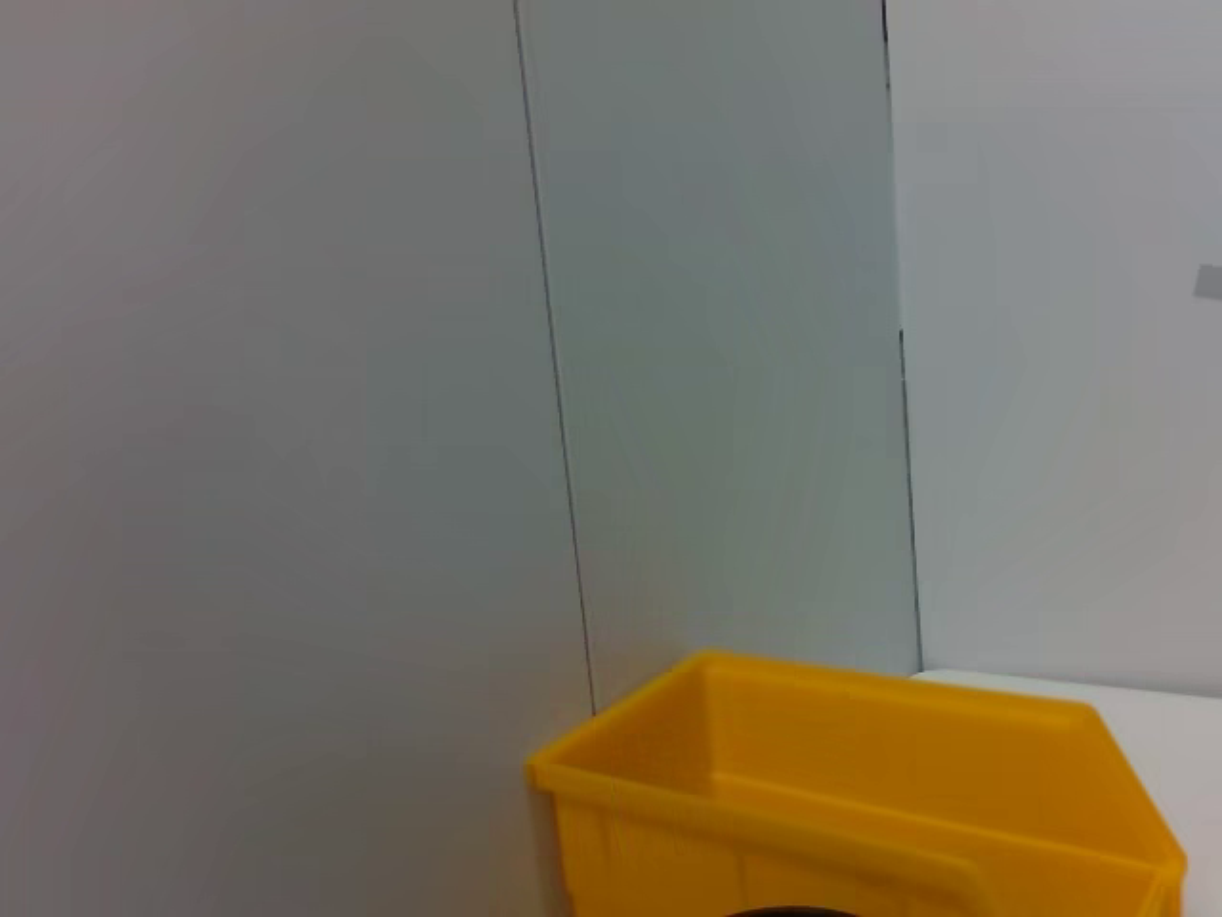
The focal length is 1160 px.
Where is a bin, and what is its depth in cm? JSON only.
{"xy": [749, 784], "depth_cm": 55.9}
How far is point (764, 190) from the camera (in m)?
0.63
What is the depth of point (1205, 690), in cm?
75.7
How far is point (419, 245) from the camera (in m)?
0.41
